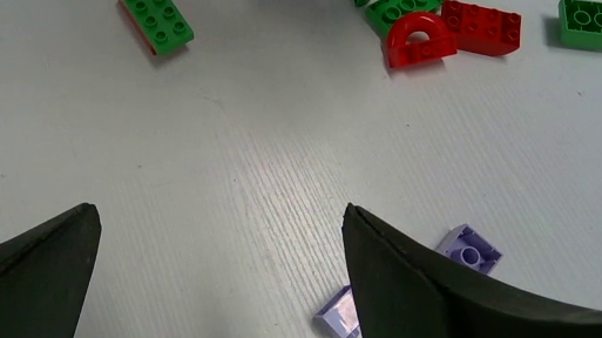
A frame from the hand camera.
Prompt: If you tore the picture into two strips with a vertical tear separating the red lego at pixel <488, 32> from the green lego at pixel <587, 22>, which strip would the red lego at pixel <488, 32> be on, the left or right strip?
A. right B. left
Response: B

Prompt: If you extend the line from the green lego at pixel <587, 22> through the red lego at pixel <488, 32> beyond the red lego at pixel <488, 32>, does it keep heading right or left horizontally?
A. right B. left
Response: B

